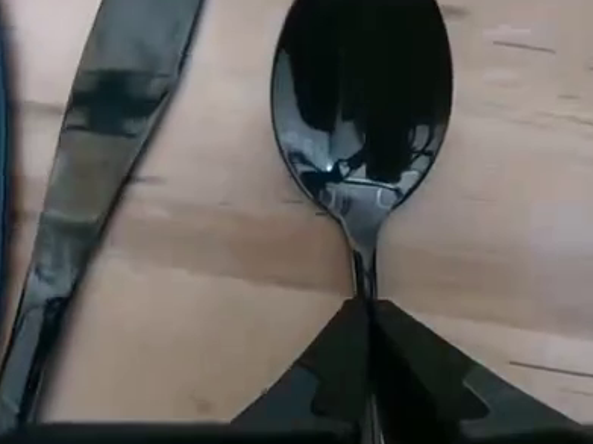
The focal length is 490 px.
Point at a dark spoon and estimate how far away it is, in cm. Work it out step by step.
Location: (360, 87)
Opposite edges: (276, 138), (443, 138)
Size in pixels = 443 - 276 = 167 px
Physical size ≈ 3.7 cm
Distance = focal length * physical size / size in pixels = 490 * 3.7 / 167 = 10.9 cm
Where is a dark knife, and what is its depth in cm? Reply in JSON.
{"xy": [103, 155], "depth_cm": 11.2}
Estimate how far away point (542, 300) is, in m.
0.118
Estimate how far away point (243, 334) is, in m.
0.116
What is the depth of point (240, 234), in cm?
11.4
